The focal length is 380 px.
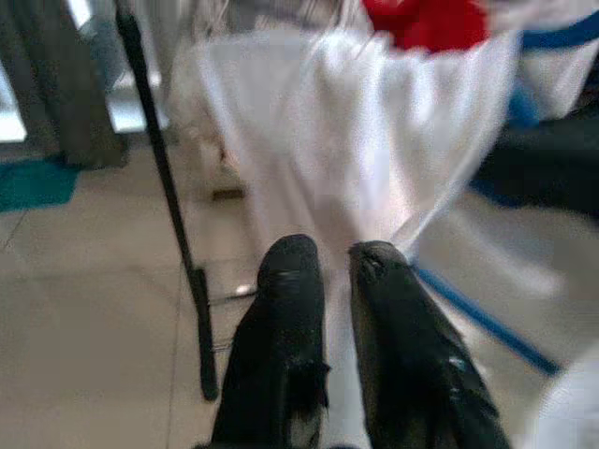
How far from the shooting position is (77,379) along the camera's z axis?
86.6 centimetres

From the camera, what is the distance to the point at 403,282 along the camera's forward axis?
72mm

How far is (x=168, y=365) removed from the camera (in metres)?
0.90

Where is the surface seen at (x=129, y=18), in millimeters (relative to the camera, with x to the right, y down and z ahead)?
(-224, -270, 492)

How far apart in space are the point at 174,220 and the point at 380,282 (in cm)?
70.1

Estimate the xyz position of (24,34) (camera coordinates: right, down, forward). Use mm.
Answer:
(-796, -552, 1091)

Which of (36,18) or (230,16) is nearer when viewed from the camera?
(230,16)

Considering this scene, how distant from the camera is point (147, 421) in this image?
0.82 metres

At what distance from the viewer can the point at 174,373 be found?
2.914ft

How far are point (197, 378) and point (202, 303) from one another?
6.76 inches

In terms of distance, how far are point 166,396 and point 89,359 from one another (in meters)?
0.21

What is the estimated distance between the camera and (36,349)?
907 mm

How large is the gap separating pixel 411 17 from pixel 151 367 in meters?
0.89

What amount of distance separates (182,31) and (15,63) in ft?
2.73

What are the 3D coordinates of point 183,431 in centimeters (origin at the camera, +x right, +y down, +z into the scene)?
(-25.1, 44.1, 80.9)

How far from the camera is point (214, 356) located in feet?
3.00

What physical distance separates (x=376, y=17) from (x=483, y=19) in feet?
0.47

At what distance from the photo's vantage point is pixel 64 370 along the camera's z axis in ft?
2.88

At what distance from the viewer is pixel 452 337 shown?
65 mm
